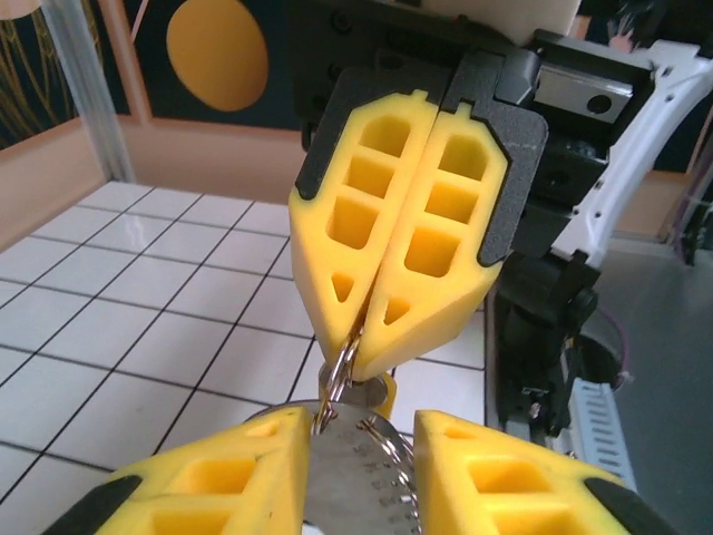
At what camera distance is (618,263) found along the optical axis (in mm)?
656

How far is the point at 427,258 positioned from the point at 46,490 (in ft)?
1.432

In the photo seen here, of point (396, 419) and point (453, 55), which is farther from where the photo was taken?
point (396, 419)

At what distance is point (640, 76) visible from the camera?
116 millimetres

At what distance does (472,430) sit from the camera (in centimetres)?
8.0

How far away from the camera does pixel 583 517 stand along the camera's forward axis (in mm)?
56

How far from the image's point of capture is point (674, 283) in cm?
62.2

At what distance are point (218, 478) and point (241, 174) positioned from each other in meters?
0.813

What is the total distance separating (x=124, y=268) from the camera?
0.624 metres

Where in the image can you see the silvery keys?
[359,468]

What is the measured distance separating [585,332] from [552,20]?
503 millimetres

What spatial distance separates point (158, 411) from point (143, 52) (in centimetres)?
62.0

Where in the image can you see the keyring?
(334,377)

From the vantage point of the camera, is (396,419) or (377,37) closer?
(377,37)

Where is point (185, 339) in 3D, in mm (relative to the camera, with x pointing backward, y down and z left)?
(-519, 82, 200)

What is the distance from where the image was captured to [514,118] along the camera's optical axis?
105mm

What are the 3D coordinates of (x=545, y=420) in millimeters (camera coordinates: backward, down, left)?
(-433, 149, -189)

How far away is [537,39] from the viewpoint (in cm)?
11.8

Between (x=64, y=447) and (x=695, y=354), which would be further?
(x=695, y=354)
